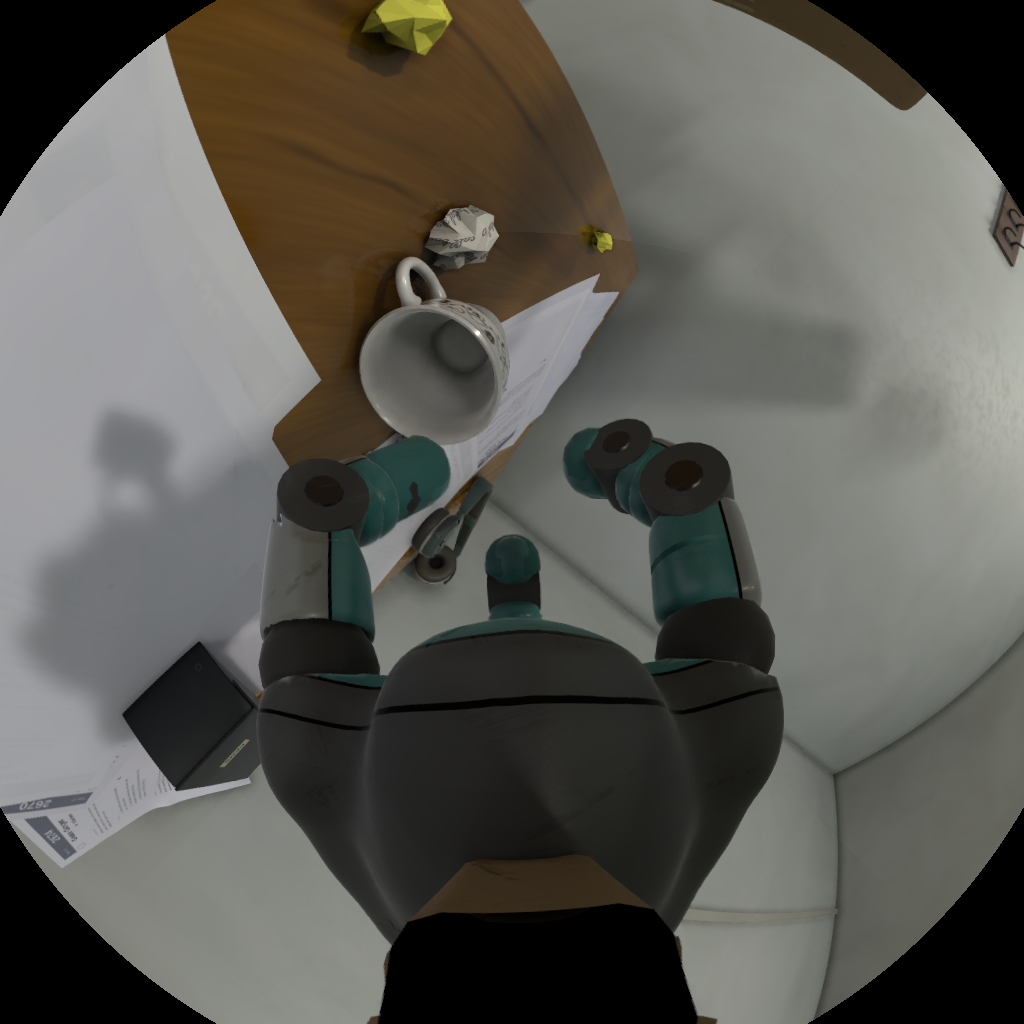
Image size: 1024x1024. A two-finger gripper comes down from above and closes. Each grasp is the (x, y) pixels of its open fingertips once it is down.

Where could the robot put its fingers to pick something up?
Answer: [[442, 190], [469, 271]]

